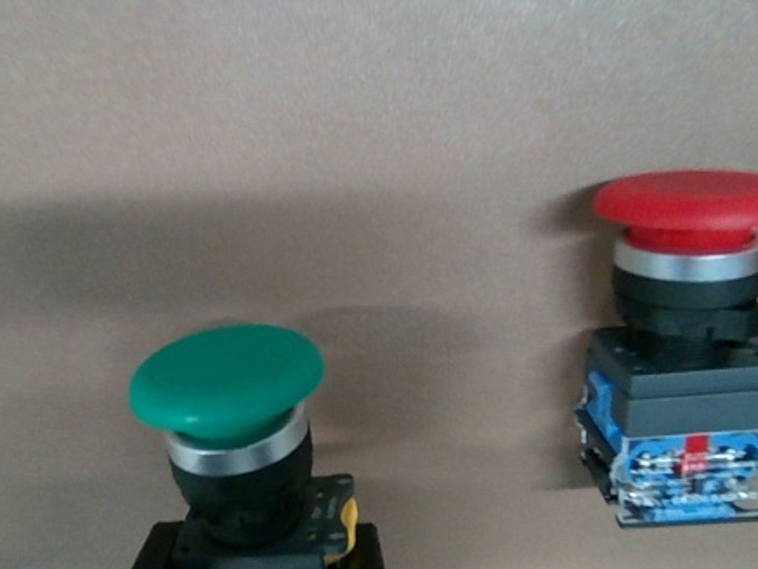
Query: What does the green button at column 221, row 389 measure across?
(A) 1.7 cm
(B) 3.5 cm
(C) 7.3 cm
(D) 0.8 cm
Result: B
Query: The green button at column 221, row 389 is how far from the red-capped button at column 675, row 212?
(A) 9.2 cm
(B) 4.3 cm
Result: A
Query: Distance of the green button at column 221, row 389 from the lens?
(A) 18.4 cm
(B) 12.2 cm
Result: B
